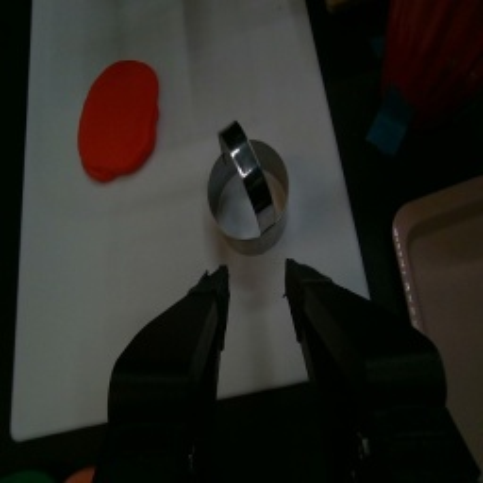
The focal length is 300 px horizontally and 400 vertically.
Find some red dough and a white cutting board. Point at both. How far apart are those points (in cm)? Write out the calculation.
Red dough: at (116, 134), depth ≈ 25.1 cm
White cutting board: at (99, 263), depth ≈ 23.6 cm
Difference across the image ≈ 8.2 cm
Depth difference = 25.1 − 23.6 = 1.5 cm
Distance = √(difference across the image² + depth difference²) = √(8.2² + 1.5²) = 8.3 cm
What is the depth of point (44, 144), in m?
0.269
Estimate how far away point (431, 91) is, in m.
0.200
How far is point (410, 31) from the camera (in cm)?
18.3
